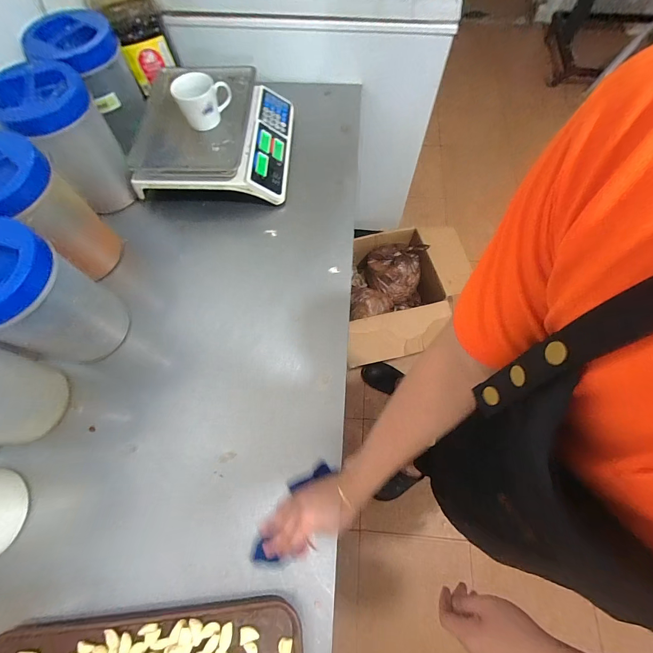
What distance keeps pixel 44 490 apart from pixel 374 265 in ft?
3.867

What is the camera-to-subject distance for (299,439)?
0.561 meters

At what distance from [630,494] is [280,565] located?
0.470 m

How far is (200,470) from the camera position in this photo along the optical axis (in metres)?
0.540

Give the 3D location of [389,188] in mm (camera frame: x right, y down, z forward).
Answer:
(268, -590, 1361)

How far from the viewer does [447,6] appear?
0.746 metres

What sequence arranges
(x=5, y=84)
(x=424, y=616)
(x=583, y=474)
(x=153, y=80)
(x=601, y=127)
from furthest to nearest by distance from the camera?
(x=424, y=616) > (x=153, y=80) > (x=5, y=84) > (x=583, y=474) > (x=601, y=127)

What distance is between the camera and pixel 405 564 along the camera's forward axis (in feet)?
3.762

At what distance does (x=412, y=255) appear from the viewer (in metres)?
1.310

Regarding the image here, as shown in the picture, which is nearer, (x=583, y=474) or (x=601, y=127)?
(x=601, y=127)

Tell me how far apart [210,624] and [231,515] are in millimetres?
136

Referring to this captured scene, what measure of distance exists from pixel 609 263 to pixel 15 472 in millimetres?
825

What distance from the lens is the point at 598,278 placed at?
18.1 cm

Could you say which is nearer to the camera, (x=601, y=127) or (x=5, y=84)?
(x=601, y=127)

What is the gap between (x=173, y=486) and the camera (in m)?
0.534

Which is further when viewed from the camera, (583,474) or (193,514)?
(193,514)

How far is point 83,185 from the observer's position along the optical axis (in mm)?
665

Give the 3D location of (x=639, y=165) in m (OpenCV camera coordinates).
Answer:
(0.157, -0.081, 0.160)

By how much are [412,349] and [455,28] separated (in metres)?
0.907

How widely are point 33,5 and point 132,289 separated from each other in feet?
1.904

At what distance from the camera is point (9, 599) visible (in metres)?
0.480

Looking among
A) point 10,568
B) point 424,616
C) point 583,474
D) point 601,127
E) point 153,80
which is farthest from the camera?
point 424,616

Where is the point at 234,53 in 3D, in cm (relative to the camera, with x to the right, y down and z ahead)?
(-25.7, -76.2, 88.8)
